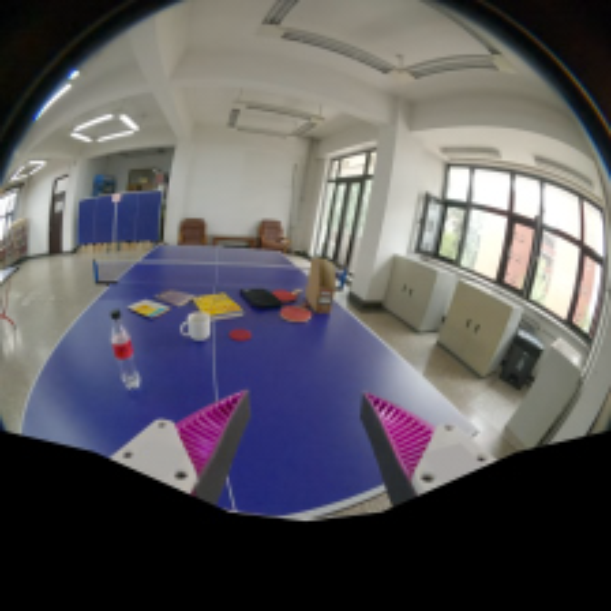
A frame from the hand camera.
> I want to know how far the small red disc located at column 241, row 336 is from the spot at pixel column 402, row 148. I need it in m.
3.58 m
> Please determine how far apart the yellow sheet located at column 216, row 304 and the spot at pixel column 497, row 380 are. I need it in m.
3.17 m
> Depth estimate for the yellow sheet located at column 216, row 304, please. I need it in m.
1.15 m
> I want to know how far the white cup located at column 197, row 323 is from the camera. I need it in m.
0.81 m
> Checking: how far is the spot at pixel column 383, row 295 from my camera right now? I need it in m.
3.87 m
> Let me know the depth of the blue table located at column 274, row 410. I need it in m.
0.60 m
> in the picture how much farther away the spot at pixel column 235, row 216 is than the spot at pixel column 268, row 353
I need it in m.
5.46 m
